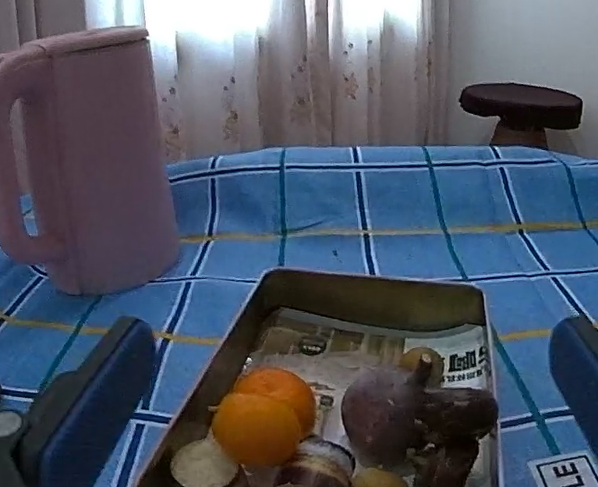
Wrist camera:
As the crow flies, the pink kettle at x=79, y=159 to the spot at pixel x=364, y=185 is 0.277m.
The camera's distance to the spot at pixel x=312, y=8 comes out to 1.457m.
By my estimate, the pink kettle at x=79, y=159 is 0.344m from the camera.
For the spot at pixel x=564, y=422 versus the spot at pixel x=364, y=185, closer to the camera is the spot at pixel x=564, y=422.
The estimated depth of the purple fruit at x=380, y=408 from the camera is 0.216m.
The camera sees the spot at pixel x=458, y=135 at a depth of 2.537m.
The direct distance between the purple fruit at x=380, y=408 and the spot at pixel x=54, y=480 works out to 0.173m.
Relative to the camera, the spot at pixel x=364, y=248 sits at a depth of 0.439m.
